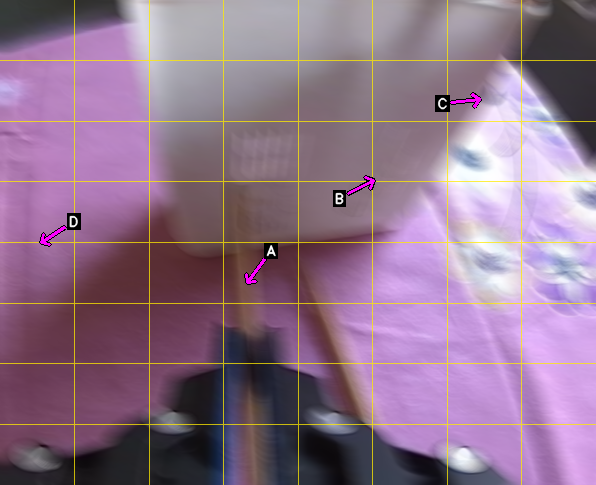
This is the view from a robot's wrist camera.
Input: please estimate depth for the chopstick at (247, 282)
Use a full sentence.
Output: The distance from the camera to the chopstick at (247, 282) comes out to 13.9cm.
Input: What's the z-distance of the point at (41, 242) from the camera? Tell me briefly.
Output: The point at (41, 242) sits 21.5cm from the camera.
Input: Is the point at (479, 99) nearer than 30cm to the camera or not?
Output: Yes.
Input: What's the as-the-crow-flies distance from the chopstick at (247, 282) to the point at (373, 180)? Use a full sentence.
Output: The segment joining the chopstick at (247, 282) and the point at (373, 180) has a length of 8.7cm.
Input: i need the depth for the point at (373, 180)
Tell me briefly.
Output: The point at (373, 180) is at a depth of 19.4cm.
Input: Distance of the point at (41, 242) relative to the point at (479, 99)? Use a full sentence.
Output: The distance separating the point at (479, 99) and the point at (41, 242) is roughly 24.1cm.
